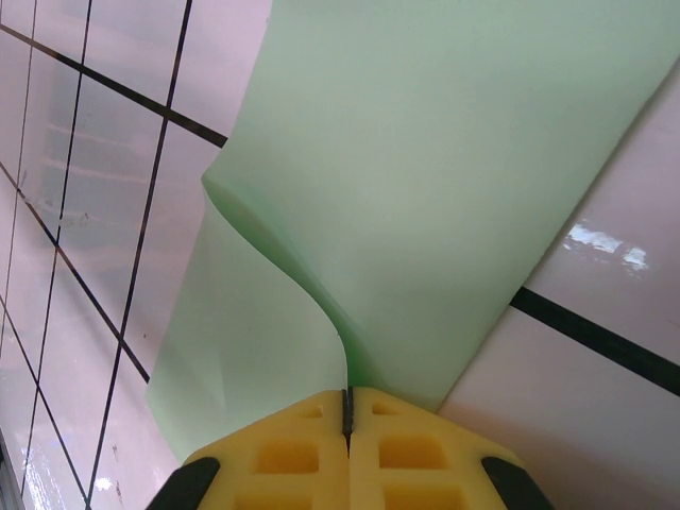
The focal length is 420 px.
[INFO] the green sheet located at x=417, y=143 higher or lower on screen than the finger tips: higher
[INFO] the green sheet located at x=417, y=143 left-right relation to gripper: right
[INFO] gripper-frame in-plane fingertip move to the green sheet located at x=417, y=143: 14 millimeters to the right and 55 millimeters up
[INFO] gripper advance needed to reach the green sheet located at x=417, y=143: 20 millimeters
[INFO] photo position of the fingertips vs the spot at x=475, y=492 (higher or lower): higher
